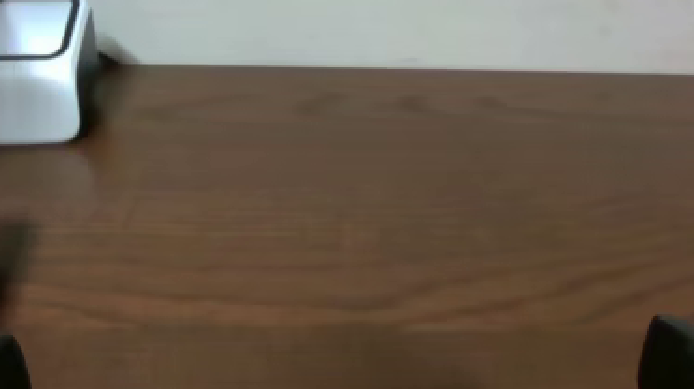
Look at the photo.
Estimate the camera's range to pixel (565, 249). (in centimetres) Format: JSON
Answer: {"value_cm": 37.6}
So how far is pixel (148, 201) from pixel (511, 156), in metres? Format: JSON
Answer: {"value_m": 0.267}
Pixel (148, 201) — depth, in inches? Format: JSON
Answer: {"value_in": 15.8}
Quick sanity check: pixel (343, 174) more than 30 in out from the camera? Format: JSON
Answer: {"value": false}
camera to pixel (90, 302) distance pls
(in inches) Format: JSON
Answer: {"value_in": 12.7}
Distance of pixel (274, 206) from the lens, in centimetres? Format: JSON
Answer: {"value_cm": 40.0}
